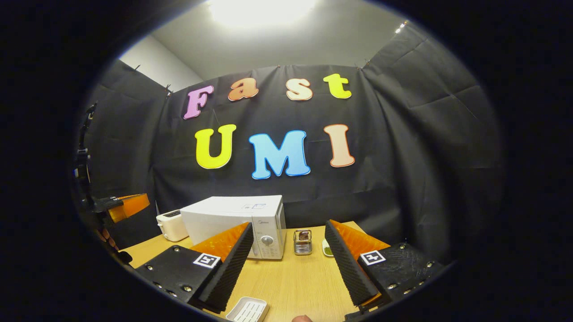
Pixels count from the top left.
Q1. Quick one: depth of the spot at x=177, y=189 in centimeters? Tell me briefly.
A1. That's 81.9 centimeters.

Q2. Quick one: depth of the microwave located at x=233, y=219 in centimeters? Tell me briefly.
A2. That's 43.1 centimeters.

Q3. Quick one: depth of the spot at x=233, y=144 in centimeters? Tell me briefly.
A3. That's 86.2 centimeters.

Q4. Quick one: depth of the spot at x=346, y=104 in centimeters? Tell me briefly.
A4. That's 87.6 centimeters.

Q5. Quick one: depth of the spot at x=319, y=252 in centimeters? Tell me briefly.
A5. That's 46.8 centimeters.

